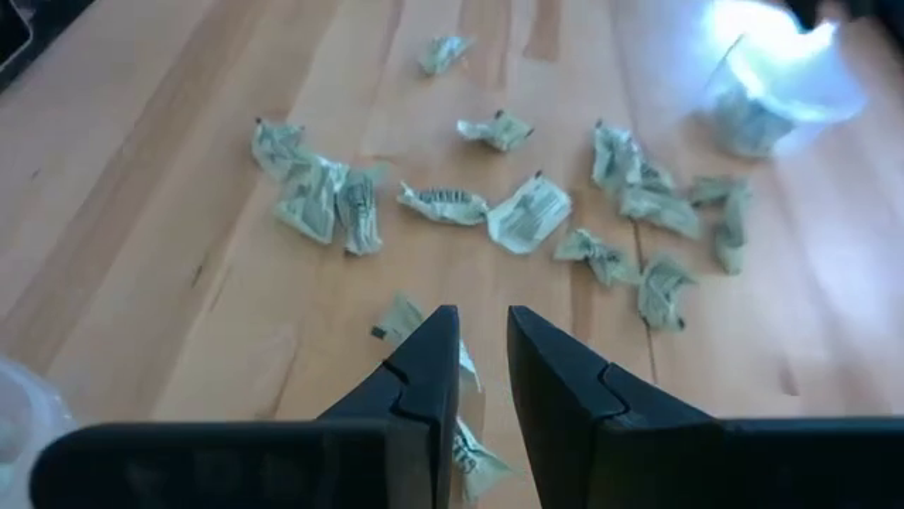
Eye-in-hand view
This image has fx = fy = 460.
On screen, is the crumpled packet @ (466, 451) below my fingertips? Yes.
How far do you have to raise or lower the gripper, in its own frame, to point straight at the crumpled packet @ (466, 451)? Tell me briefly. Just 3.4 inches down.
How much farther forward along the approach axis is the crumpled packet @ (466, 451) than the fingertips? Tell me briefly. 2.1 inches from the fingertips.
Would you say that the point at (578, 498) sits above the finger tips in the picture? No.
